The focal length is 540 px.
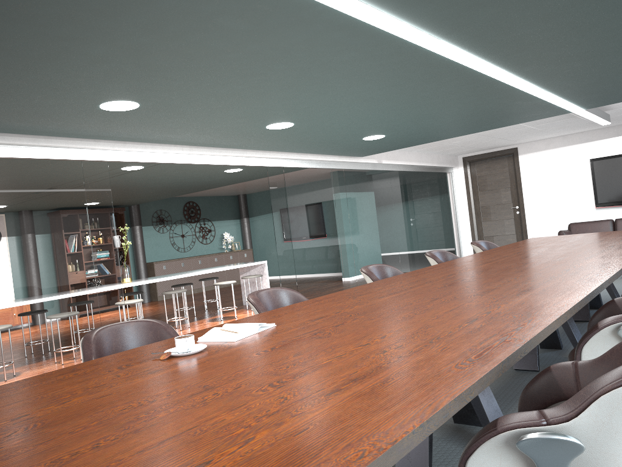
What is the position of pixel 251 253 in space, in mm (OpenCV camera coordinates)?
(-1493, 498, 13581)

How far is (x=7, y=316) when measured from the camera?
3896 mm

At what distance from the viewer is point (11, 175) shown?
13.1ft

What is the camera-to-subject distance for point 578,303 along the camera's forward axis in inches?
76.6

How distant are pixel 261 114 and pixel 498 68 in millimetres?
1778

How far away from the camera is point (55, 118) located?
3.64m

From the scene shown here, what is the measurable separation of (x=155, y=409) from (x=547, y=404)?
3.36ft

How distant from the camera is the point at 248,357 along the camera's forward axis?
1.67m

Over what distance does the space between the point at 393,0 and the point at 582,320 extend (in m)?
3.60

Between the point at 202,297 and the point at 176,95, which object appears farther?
the point at 202,297

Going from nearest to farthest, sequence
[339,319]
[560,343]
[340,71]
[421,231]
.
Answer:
[339,319] < [340,71] < [560,343] < [421,231]

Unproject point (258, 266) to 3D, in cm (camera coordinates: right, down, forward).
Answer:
(-84, 53, 861)

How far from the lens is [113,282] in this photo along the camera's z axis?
181 inches

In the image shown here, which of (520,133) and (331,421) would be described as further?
(520,133)

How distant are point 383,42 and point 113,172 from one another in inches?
175

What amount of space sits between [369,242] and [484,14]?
529cm

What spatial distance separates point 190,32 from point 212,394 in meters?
1.76

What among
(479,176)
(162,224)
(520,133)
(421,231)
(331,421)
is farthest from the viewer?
(162,224)

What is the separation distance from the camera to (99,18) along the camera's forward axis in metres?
2.19

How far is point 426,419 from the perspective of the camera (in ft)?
3.23

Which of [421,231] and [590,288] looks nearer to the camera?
[590,288]

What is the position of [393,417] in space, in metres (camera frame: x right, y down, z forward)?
(0.15, 0.35, 1.01)

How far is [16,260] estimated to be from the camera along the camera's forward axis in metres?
3.98
